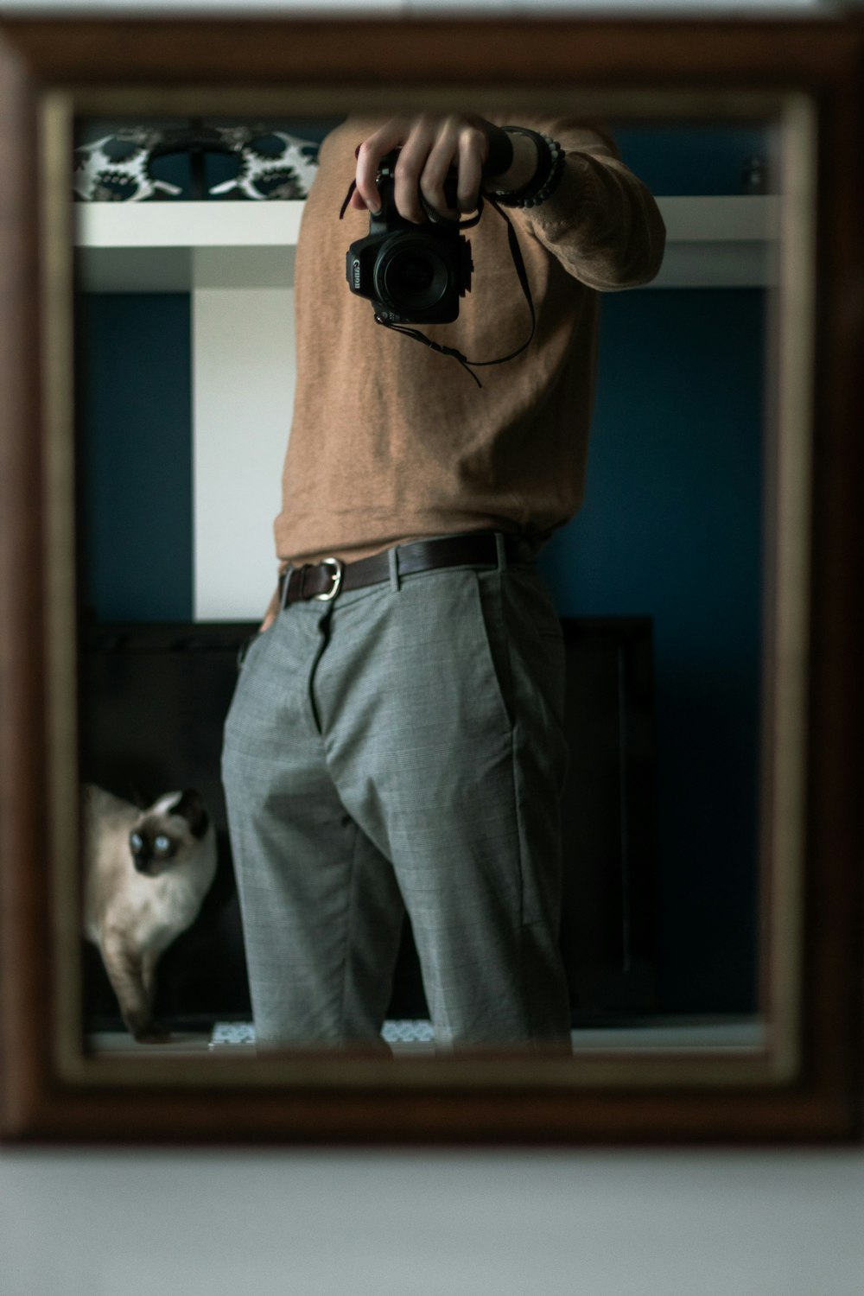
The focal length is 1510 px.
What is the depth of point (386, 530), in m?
0.908
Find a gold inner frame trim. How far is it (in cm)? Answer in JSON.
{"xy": [778, 614], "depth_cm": 79.7}
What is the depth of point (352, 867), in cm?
91.7
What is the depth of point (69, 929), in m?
0.790
